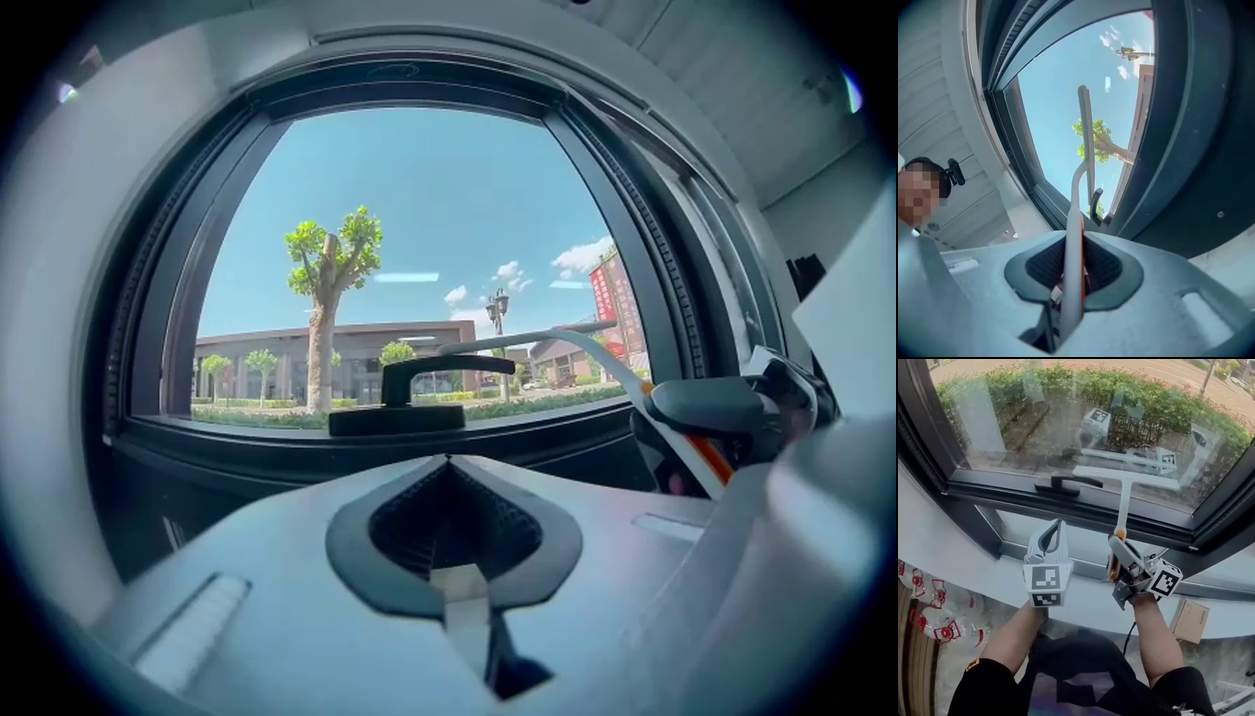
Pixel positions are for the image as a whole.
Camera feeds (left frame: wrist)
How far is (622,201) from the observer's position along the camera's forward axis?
25.4 cm

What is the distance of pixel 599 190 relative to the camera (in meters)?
0.291

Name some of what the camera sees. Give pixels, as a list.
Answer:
- window handle (396, 383)
- squeegee (602, 349)

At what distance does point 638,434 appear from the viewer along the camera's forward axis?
0.329ft
